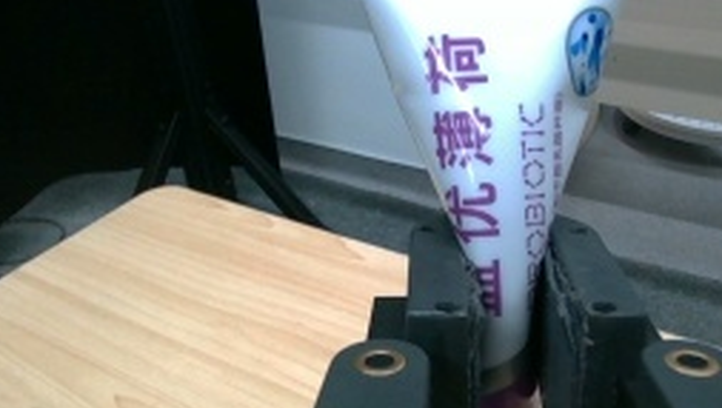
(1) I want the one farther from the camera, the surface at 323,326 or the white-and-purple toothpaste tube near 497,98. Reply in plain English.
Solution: Comparing how far the surface at 323,326 and the white-and-purple toothpaste tube near 497,98 are from the camera, the farther is the surface at 323,326.
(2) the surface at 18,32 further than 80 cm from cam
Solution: Yep
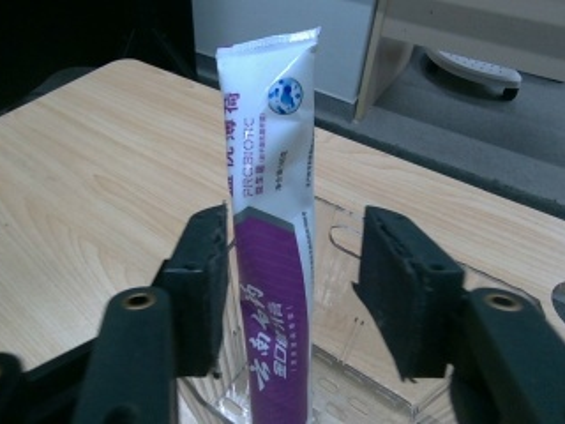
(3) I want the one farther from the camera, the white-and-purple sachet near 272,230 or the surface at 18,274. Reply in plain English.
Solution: Comparing how far the white-and-purple sachet near 272,230 and the surface at 18,274 are from the camera, the farther is the surface at 18,274.
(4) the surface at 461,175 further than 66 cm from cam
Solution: Yep
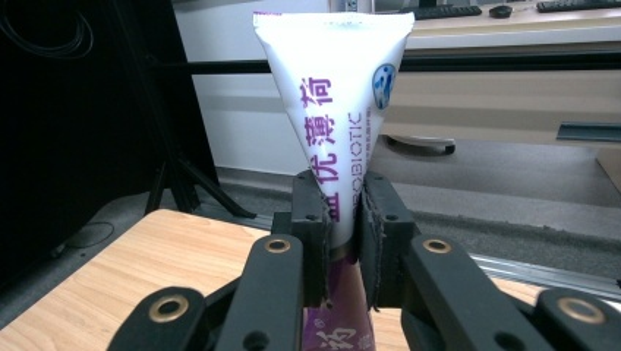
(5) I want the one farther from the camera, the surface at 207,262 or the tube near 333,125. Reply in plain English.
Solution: Comparing how far the surface at 207,262 and the tube near 333,125 are from the camera, the farther is the surface at 207,262.
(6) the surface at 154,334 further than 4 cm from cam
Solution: Yep
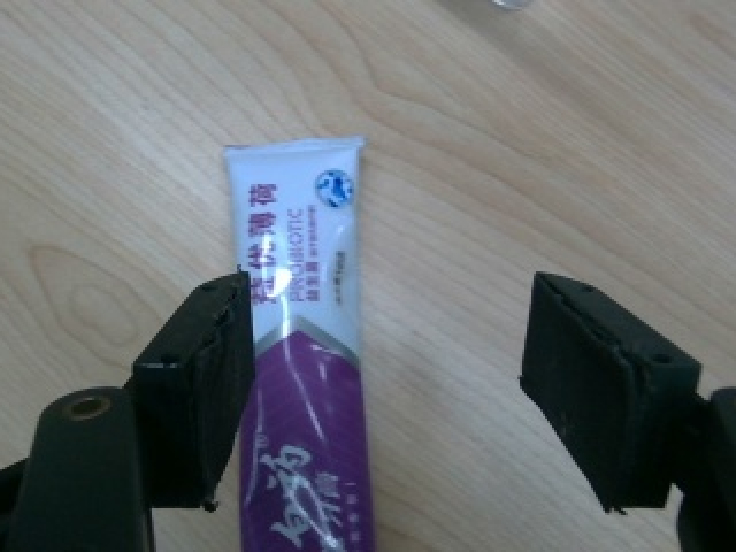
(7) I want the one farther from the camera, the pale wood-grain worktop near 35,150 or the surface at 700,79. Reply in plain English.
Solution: Comparing how far the pale wood-grain worktop near 35,150 and the surface at 700,79 are from the camera, the farther is the surface at 700,79.
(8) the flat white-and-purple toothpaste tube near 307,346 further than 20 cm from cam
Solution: Nope
